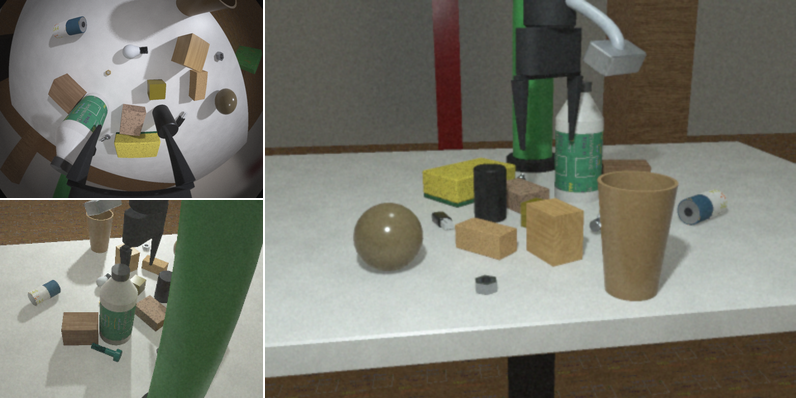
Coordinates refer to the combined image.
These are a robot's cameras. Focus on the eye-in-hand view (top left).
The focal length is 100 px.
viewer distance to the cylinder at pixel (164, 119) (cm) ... 16.6
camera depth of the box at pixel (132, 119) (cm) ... 20.1
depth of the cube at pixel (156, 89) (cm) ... 16.6
